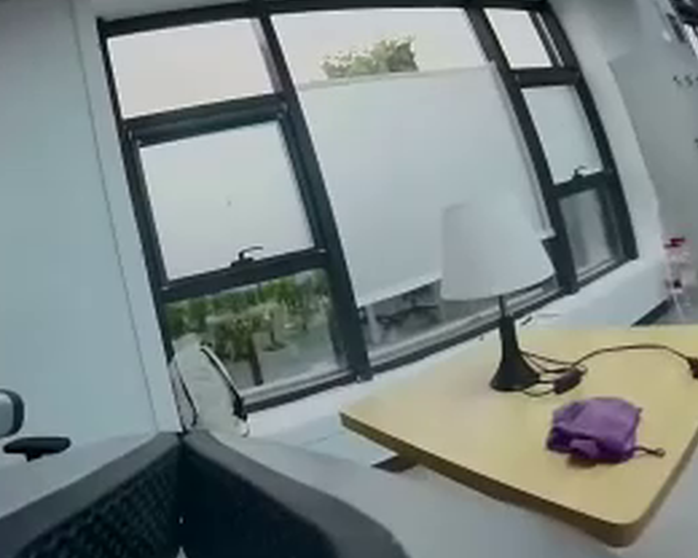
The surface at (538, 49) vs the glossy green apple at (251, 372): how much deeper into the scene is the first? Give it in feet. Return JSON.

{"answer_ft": null}

The surface at (275, 138) and the surface at (272, 382): distance? Give it in feet. Return JSON.

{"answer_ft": 4.2}

